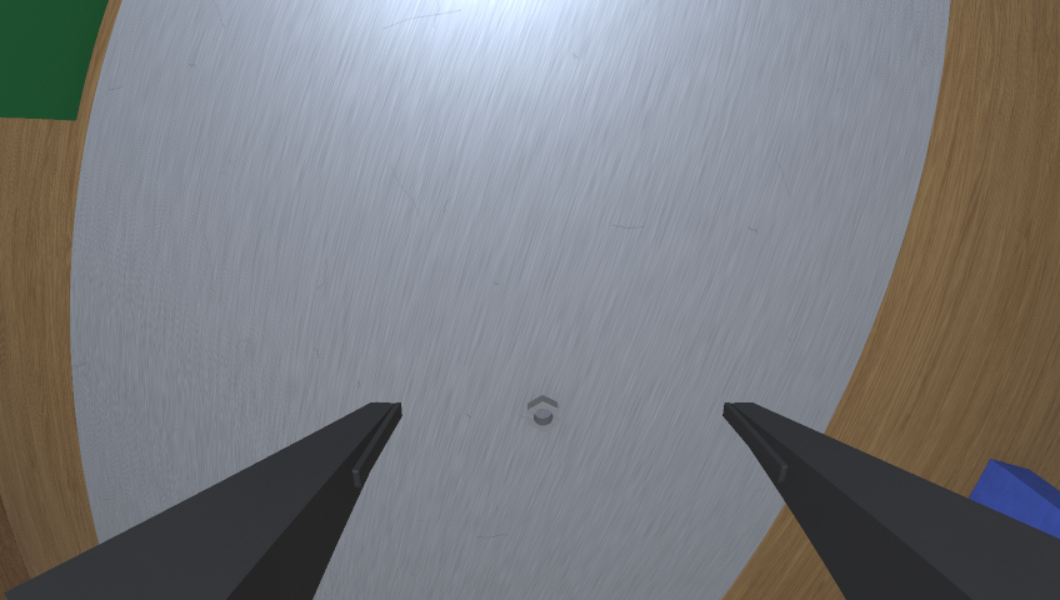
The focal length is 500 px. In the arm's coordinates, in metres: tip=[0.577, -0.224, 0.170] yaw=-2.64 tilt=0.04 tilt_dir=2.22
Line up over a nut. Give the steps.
Nut: pixel (545, 421)
Where the gripper would land: (548, 304)
Gap right in the image ≈ -0.001 m
Gap up in the image ≈ -0.064 m
Image right, in the arm's axes = (cos(yaw), sin(yaw)) = (cos(-2.64), sin(-2.64)) = (-0.877, -0.481)
Image up, in the arm's axes = (-sin(yaw), cos(yaw)) = (0.481, -0.877)
Move = gap right × image right + gap up × image up = -0.001 × (-0.877, -0.481) + (-0.064) × (0.481, -0.877) = (-0.030, 0.057) m
New position = tip + move = (0.577, -0.224) + (-0.030, 0.057) = (0.547, -0.167) m
Length of the move = √((-0.030)² + 0.057²) = 0.064 m
Lined up before moving (within 0.02 m)? 0.064 ≥ 0.02, so no
